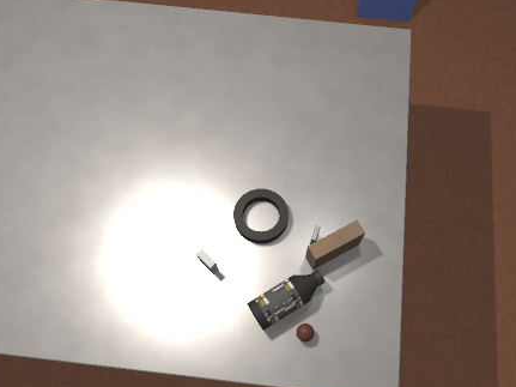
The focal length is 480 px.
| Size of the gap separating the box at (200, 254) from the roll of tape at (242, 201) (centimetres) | 8 |
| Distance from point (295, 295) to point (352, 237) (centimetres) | 15 |
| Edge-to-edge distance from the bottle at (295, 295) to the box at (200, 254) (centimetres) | 9 |
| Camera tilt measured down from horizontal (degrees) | 66 |
